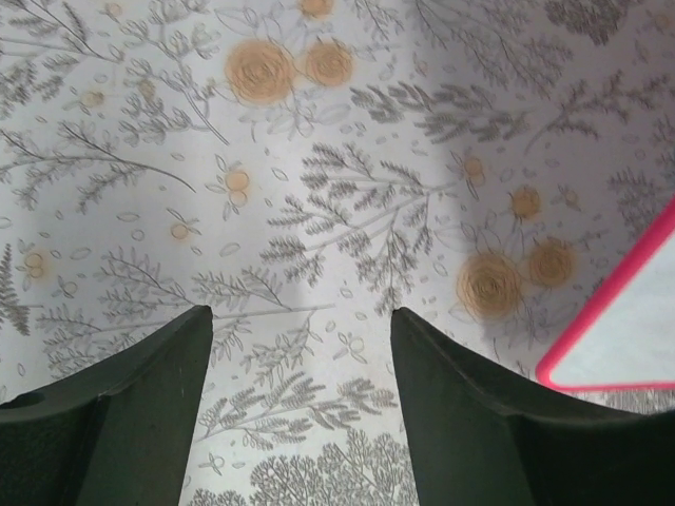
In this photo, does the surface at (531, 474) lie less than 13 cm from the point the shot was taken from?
yes
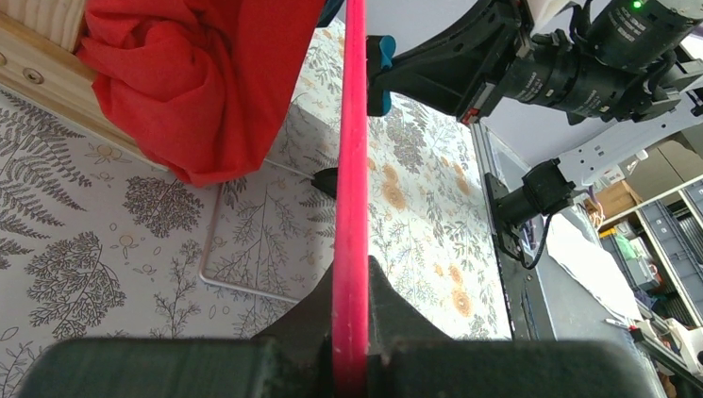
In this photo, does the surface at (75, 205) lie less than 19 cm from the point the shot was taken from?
no
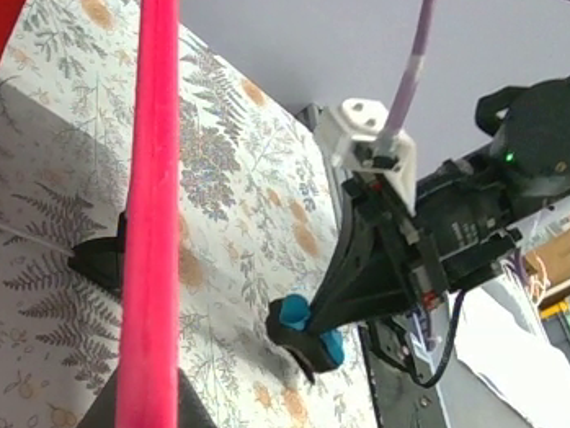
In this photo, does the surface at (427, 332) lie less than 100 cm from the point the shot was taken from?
yes
